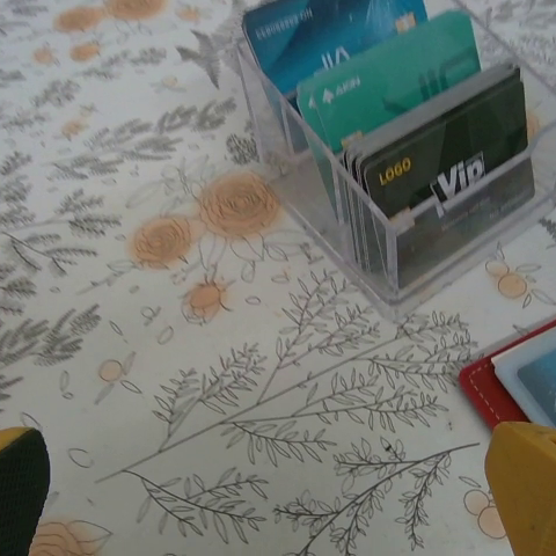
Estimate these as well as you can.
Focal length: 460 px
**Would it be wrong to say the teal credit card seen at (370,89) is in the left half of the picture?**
Yes

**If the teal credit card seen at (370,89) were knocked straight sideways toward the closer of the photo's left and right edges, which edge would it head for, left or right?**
Right

